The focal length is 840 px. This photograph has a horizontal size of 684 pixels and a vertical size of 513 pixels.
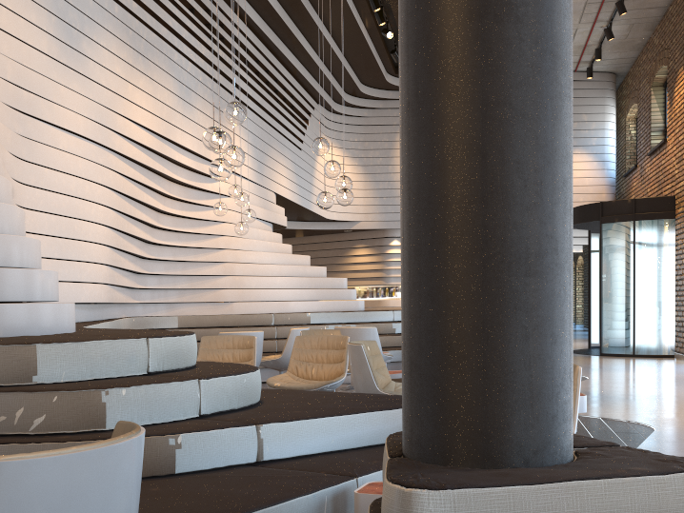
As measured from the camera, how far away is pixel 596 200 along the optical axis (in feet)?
64.6

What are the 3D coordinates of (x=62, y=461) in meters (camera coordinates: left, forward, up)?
(0.58, 1.67, -0.42)

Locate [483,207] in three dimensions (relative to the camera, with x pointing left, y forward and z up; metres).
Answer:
(-0.29, 1.75, 0.10)

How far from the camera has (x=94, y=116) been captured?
7.51m

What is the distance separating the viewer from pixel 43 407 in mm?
3148

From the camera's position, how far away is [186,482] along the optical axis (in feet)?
10.2

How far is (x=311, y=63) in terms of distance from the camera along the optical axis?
1571cm

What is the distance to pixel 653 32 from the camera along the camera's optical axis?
17.0 m

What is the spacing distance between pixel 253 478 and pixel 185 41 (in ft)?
25.6

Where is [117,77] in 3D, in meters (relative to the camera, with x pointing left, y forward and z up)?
(2.13, 8.04, 1.69)

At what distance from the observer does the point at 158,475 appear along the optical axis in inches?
126

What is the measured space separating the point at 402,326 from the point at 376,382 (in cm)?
407

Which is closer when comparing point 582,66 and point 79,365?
point 79,365

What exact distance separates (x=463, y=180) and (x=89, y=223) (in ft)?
20.0

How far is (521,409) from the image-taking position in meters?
1.72

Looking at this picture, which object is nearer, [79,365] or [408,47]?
[408,47]

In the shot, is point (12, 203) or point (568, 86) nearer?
point (568, 86)

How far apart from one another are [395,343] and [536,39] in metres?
10.7

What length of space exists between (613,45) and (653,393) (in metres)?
10.5

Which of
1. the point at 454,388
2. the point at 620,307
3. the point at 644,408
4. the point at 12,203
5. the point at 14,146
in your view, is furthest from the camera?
the point at 620,307

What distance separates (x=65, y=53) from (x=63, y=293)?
2.00 metres

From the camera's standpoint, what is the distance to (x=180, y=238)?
10.7 metres

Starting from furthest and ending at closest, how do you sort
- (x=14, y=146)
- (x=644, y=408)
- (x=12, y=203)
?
(x=644, y=408) → (x=14, y=146) → (x=12, y=203)
